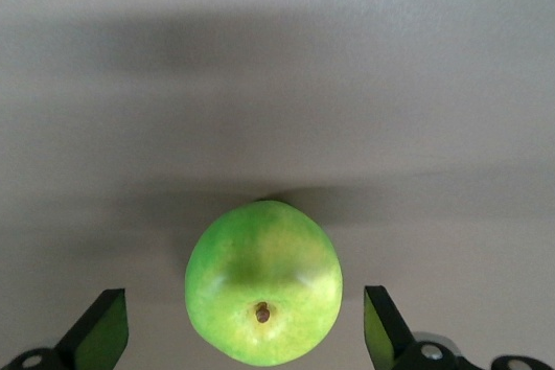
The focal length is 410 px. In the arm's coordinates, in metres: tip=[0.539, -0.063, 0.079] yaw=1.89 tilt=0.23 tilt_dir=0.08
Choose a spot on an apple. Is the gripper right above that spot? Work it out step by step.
Apple: pixel (262, 282)
Going straight down, the gripper lands at: (250, 262)
Error right in the image ≈ 0.006 m
Error up in the image ≈ -0.008 m
Image right, in the arm's axes = (cos(yaw), sin(yaw)) = (cos(1.89), sin(1.89)) = (-0.314, 0.949)
Image up, in the arm's axes = (-sin(yaw), cos(yaw)) = (-0.949, -0.314)
Move = error right × image right + error up × image up = 0.006 × (-0.314, 0.949) + (-0.008) × (-0.949, -0.314) = (0.006, 0.008) m
Goal = tip + move = (0.539, -0.063) + (0.006, 0.008) = (0.545, -0.055) m
Length of the move = √(0.006² + 0.008²) = 0.010 m
Lined up (within 0.02 m)? 0.010 < 0.02, so yes
